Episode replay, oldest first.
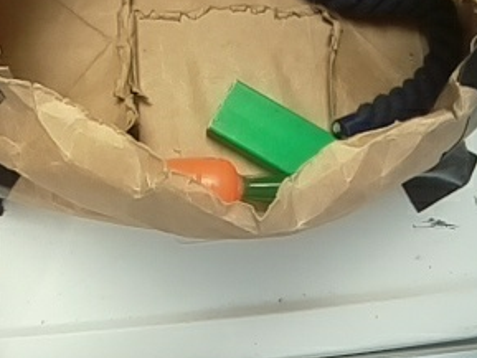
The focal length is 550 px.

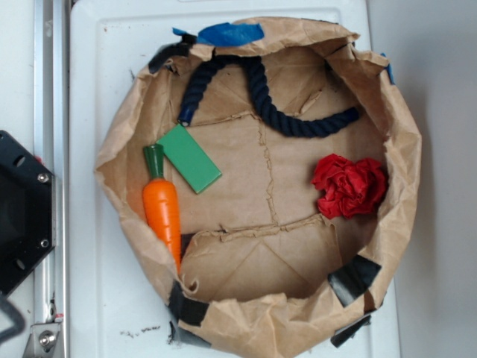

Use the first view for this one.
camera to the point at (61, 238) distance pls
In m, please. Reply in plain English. Approximately 0.280 m.
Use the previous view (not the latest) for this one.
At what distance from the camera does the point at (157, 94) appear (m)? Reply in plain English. Somewhere near 0.292 m.
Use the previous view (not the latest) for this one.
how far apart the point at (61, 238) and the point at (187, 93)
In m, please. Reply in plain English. Around 0.102 m.
